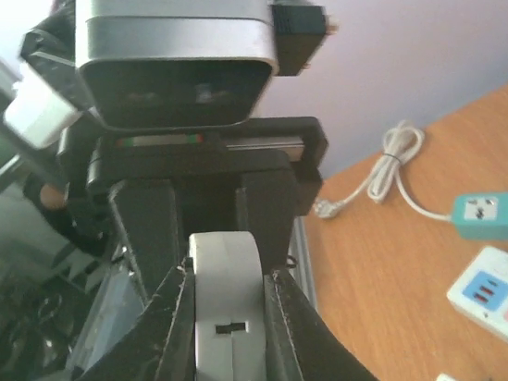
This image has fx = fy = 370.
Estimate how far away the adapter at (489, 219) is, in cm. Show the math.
True size ≈ 5.4 cm
Opposite edges: (489, 193), (489, 239)
Size in the image = 239 − 193 = 46 px
Depth = focal length × true size ÷ size in the image = 370 × 5.4 ÷ 46 = 43.4 cm
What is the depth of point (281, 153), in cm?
13.4
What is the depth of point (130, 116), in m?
0.10
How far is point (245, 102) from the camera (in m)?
0.10
